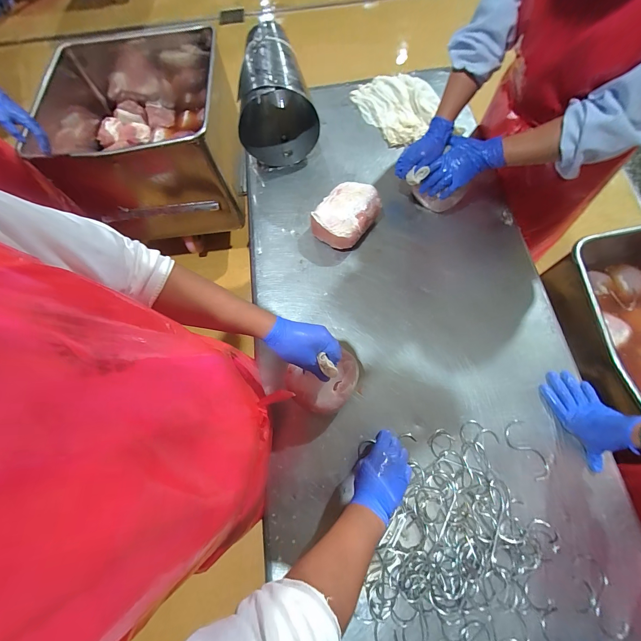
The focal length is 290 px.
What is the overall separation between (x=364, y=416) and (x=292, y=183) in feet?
2.176

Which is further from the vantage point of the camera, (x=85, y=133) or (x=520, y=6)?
(x=85, y=133)

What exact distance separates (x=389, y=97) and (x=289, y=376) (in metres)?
0.940

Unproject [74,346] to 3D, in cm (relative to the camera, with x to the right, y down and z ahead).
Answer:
(-16.5, 1.8, 19.8)

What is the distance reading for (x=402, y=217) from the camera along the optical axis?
79.0 cm

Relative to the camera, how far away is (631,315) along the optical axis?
954 mm

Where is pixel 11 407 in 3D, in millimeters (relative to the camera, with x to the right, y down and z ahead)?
(-167, 47, 159)

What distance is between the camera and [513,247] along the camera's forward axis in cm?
75.7

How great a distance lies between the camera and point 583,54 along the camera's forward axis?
0.515 metres

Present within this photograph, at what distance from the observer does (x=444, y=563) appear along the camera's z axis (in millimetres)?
534

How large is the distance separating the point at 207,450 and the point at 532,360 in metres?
0.676

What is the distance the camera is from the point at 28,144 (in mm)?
922

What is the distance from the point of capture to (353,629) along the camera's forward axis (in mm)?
511

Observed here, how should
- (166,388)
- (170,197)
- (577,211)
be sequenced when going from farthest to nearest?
(170,197) → (577,211) → (166,388)

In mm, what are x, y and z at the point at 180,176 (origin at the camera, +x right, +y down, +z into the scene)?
(-618, -634, 1297)

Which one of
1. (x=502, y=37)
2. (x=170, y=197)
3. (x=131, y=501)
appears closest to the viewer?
(x=131, y=501)

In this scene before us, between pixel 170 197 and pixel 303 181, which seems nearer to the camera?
pixel 303 181

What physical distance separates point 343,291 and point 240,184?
965 millimetres

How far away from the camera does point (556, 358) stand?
0.649 m

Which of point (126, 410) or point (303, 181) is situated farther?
point (303, 181)

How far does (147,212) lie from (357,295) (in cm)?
105.4

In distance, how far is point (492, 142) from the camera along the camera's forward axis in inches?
25.16

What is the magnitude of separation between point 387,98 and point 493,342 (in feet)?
2.629
